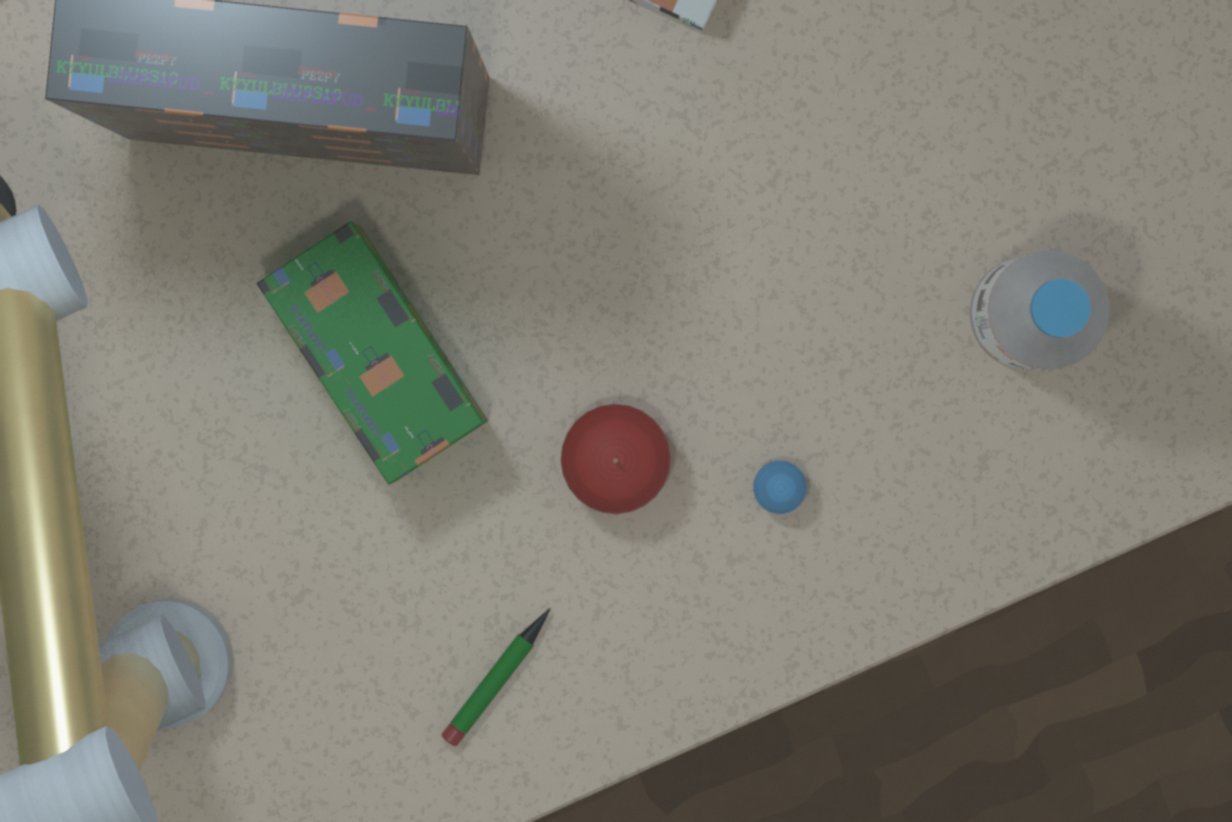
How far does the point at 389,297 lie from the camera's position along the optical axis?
1870 millimetres

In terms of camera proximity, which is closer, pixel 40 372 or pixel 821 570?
pixel 40 372

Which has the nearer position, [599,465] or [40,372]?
[40,372]

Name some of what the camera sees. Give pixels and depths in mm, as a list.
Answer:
- ball (780, 487): 1915 mm
- box (273, 80): 1657 mm

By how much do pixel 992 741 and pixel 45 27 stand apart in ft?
3.464

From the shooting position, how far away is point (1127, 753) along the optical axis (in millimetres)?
2664

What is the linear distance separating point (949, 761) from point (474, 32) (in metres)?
0.932

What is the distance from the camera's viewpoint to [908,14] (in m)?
1.942

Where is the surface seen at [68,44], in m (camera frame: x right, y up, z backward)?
(-0.262, 0.176, -1.657)

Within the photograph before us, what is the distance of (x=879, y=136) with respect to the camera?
1.943m

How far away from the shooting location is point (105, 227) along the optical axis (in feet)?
6.377

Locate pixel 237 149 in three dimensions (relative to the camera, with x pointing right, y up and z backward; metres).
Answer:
(-0.212, 0.146, -1.932)

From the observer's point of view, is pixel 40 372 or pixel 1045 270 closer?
pixel 40 372

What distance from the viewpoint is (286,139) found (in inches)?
70.21

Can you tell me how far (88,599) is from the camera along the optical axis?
155.1 cm

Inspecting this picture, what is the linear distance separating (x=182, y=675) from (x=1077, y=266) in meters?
0.515

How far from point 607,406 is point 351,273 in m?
0.161

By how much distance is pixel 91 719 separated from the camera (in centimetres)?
151.3
